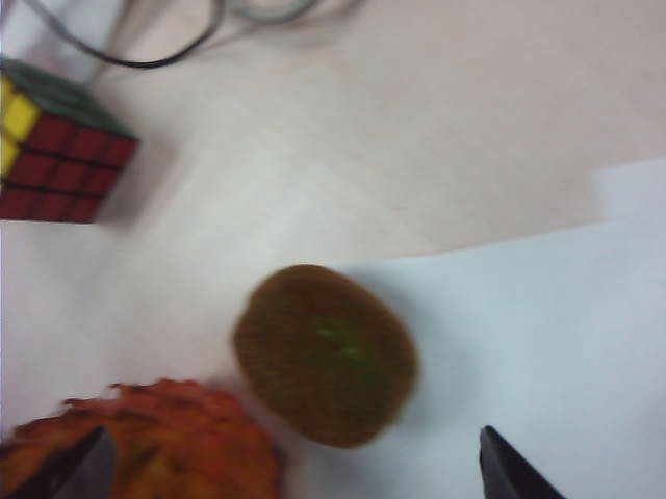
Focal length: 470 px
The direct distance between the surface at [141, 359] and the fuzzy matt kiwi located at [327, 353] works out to 13.6 cm.
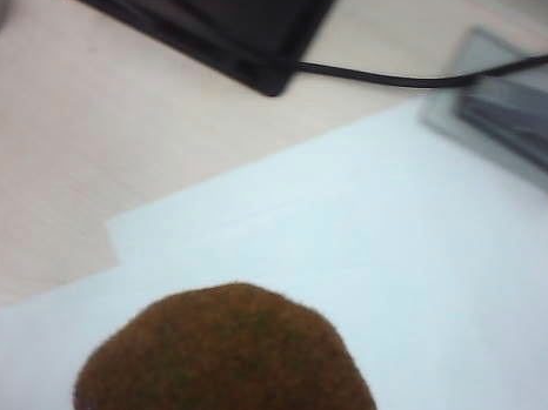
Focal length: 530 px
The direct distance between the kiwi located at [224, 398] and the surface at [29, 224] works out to 31.9 cm.
